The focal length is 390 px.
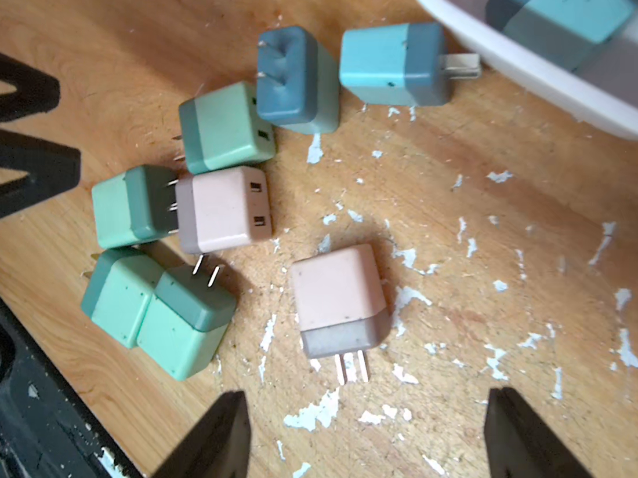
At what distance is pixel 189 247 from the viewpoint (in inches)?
9.11

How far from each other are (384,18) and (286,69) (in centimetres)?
7.0

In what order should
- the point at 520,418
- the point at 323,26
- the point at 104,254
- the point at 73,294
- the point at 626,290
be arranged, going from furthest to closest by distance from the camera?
the point at 73,294
the point at 104,254
the point at 323,26
the point at 626,290
the point at 520,418

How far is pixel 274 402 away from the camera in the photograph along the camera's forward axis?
0.798ft

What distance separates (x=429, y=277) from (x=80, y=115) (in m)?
0.274

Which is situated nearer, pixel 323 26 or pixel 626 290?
pixel 626 290

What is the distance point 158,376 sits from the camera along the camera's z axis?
0.918ft

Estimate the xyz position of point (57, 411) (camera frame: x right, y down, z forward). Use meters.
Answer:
(-0.185, 0.113, 0.324)

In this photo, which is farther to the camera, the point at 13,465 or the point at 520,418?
the point at 13,465

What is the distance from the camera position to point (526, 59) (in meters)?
0.116

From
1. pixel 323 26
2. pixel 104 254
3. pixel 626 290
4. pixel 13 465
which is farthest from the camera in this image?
pixel 13 465

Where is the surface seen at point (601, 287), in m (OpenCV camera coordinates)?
(0.128, 0.020, 0.166)

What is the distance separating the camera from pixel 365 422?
0.719 ft

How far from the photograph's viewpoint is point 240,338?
0.828 ft

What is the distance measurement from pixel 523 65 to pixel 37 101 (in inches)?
7.43

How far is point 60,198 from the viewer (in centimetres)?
31.4

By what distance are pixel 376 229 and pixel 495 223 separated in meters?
0.062

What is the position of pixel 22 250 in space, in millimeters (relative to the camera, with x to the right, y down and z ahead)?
(-223, 5, 332)

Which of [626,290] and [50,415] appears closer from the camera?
[626,290]

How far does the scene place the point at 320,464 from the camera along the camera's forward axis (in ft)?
0.761

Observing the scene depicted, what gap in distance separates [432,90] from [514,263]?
8.7 cm

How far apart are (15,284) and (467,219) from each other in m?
0.340

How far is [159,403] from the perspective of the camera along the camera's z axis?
0.280 meters
